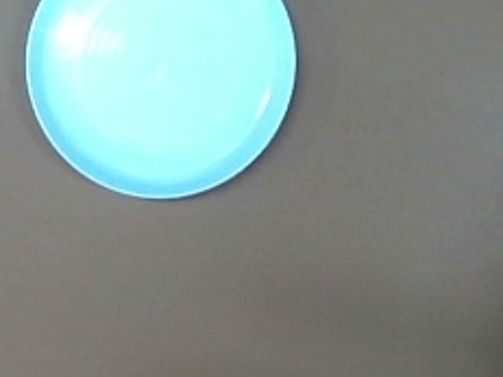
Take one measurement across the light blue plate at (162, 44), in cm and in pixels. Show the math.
Physical span ≈ 18.6 cm
Edge pixels: (27, 62), (295, 62)
Span in pixels = 295 − 27 = 268 px
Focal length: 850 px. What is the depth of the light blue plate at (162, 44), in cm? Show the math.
Distance from the camera = focal length × physical span ÷ span in pixels = 850 × 18.6 ÷ 268 = 59.0 cm
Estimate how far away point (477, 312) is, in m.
0.607
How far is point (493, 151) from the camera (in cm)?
59.4
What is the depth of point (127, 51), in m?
0.593
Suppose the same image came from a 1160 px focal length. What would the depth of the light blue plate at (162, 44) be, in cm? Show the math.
Distance from the camera = focal length × physical span ÷ span in pixels = 1160 × 18.6 ÷ 268 = 80.5 cm
